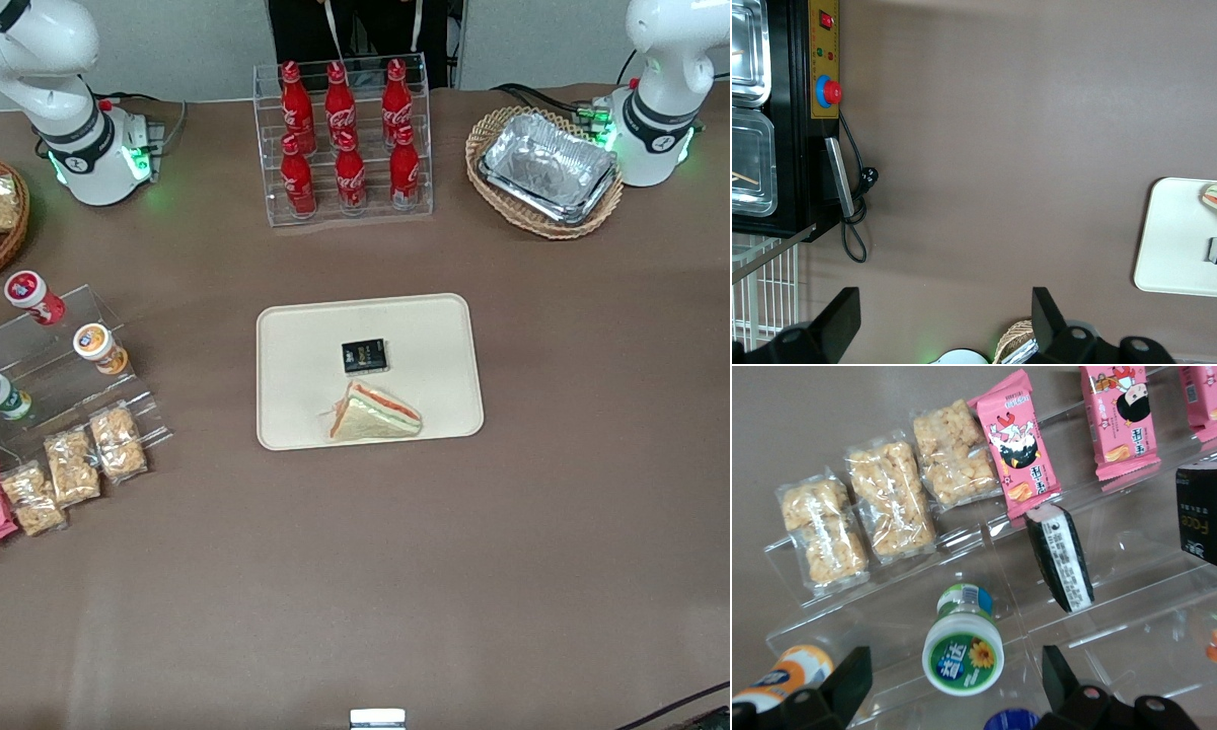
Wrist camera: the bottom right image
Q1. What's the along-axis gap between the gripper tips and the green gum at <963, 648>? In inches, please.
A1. About 1.4 in

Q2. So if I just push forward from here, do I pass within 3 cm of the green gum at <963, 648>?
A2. Yep

